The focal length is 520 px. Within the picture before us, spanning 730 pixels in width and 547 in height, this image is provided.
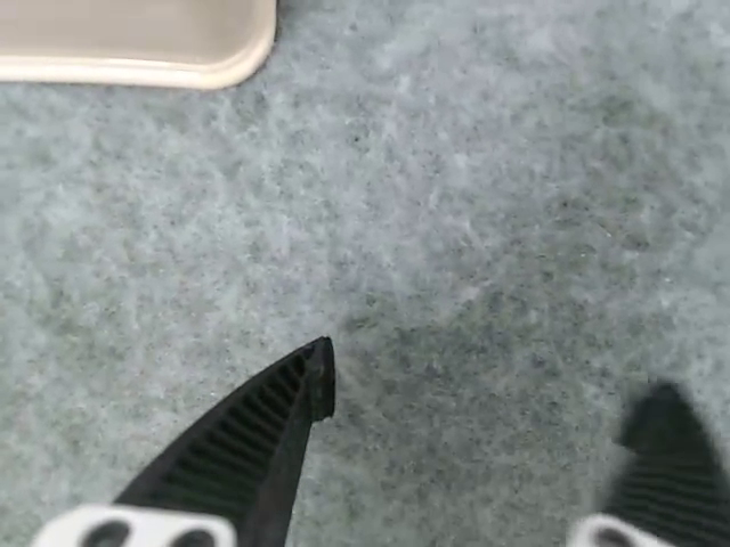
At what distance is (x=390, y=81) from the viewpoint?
14.5 cm

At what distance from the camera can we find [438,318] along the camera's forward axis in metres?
0.141

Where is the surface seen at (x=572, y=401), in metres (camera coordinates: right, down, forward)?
(0.057, 0.036, 0.139)

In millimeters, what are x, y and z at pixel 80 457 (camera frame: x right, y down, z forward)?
(-74, 50, 138)

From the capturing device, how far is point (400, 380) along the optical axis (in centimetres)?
13.9

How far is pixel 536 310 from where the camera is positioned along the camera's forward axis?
0.461 ft

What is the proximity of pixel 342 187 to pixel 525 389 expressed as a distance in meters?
0.074

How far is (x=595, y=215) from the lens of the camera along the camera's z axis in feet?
0.466

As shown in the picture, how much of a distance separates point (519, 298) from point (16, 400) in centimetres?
13.8

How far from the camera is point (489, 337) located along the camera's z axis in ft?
0.459

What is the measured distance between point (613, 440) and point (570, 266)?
0.156 feet

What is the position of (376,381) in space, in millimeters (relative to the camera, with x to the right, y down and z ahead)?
(5, 30, 139)

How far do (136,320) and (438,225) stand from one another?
0.086 metres

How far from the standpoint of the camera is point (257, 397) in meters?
0.105

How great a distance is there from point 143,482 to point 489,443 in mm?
90

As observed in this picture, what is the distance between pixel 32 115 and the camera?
0.144 meters

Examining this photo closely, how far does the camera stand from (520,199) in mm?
142

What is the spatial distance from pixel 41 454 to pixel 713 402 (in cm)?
18.0
